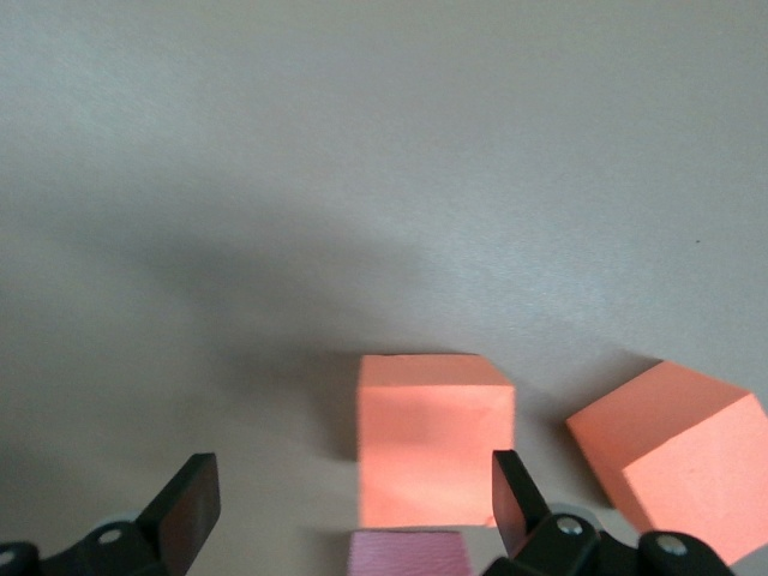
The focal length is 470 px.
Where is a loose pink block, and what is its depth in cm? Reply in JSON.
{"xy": [408, 552], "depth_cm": 23.2}
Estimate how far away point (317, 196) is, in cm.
23.6
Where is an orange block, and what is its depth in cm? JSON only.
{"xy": [431, 433], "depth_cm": 18.5}
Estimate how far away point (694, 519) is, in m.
0.185
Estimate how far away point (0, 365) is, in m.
0.240
